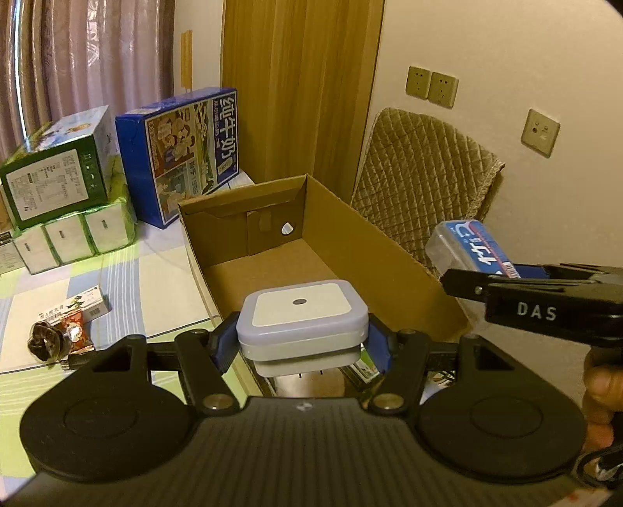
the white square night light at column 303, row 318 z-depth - 119 mm
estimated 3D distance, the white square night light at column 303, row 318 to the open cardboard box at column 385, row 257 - 256 mm
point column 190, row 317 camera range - 380 mm
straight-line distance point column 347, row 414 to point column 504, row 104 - 751 mm
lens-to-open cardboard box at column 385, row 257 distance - 353 mm
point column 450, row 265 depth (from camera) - 190 mm
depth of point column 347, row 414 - 57 mm
